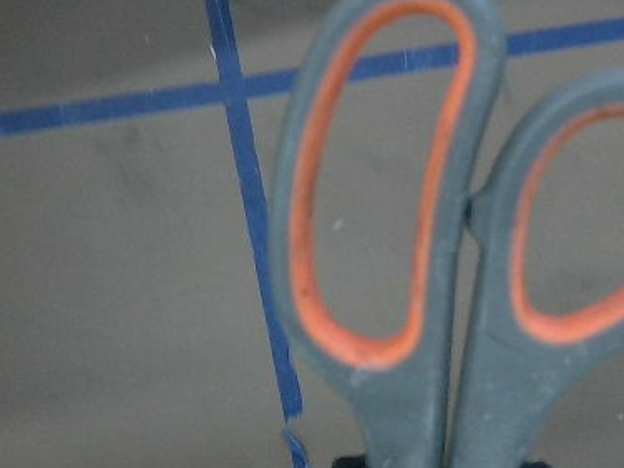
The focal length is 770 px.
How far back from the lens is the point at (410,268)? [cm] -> The camera sees the point at (410,268) at a depth of 35.8cm.
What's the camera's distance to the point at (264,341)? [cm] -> By my estimate, the point at (264,341) is 36.6cm from the camera.
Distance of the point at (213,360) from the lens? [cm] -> In this image, the depth of the point at (213,360) is roughly 36.8cm.
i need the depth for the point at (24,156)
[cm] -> Measured from the camera, the point at (24,156) is 35.0cm away.
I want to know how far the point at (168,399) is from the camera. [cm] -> From where the picture was taken, the point at (168,399) is about 37.3cm away.
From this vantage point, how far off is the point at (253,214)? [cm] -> Relative to the camera, the point at (253,214) sits at a depth of 35.3cm.
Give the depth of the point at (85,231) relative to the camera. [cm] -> Looking through the camera, the point at (85,231) is about 35.7cm away.
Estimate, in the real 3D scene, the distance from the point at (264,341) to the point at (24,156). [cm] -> The vector from the point at (264,341) to the point at (24,156) has a length of 13.4cm.
